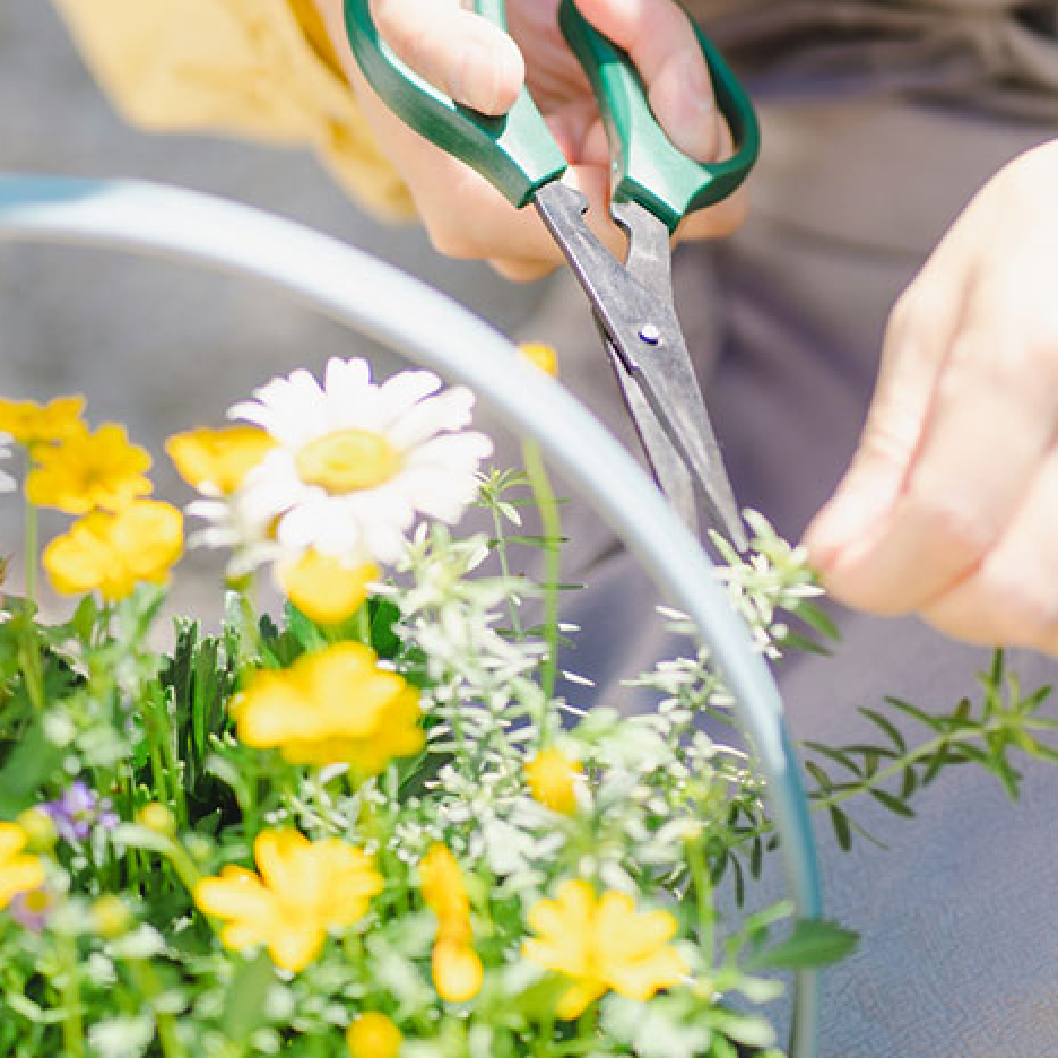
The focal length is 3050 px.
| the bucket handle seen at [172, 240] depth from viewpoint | 21 in |
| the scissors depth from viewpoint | 26 in |
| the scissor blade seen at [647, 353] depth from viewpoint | 25 in |
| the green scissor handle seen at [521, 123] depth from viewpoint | 27 in |
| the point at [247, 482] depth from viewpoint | 22 in |
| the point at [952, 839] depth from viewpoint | 27 in |
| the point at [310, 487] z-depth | 22 in |
